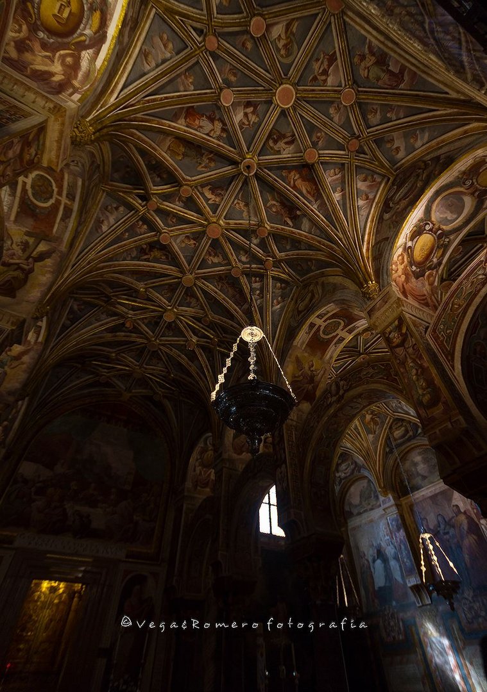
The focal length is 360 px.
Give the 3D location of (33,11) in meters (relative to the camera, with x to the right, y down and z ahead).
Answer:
(-2.27, -3.63, 3.92)

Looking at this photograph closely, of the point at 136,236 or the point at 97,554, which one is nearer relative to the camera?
the point at 136,236

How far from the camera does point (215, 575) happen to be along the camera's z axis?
10.1 m

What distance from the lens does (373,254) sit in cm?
830

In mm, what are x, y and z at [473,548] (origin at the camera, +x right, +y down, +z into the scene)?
(7248, 6390, 11383)

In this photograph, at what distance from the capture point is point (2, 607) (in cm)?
985

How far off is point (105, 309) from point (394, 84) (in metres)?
9.69

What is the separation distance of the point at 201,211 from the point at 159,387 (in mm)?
8011

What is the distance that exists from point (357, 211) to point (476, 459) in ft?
19.8

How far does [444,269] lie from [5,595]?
45.8 feet

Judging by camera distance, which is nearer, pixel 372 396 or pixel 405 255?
pixel 405 255

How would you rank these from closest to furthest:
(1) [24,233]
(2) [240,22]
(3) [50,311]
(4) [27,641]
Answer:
1. (1) [24,233]
2. (2) [240,22]
3. (3) [50,311]
4. (4) [27,641]

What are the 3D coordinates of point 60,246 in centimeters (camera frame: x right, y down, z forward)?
(-277, -151, 547)

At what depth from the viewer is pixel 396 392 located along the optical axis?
391 inches

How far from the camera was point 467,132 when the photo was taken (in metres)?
6.71

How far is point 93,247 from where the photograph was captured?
9391 mm

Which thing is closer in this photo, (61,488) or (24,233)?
(24,233)

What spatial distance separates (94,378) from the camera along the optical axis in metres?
14.4

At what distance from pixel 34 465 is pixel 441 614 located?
14.2 meters

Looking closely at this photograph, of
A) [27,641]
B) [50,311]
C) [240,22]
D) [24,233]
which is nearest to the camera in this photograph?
[24,233]

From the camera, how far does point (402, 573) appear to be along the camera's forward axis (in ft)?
43.3

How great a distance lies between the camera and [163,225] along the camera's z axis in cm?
977

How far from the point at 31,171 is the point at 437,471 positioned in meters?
15.2
